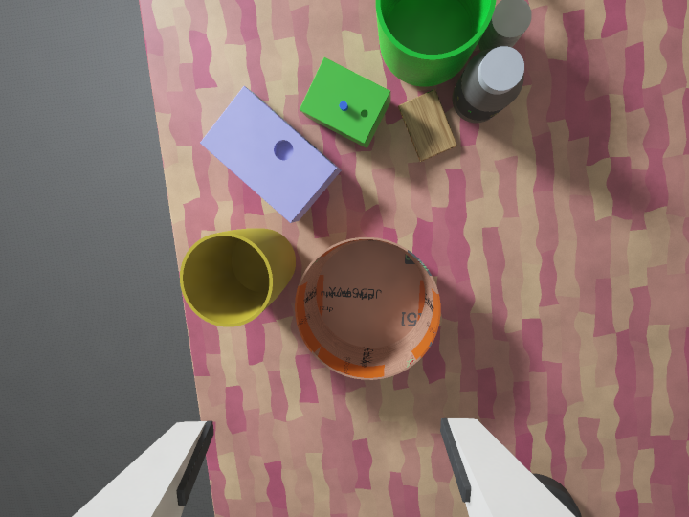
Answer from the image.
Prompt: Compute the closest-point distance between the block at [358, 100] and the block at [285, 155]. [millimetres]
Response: 16

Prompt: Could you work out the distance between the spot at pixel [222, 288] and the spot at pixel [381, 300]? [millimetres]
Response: 150

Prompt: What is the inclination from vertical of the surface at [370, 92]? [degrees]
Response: 90

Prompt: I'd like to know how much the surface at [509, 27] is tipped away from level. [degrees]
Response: 0

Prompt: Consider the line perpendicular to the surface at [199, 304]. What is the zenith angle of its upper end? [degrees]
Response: 89

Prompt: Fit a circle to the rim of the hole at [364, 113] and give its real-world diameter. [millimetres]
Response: 6

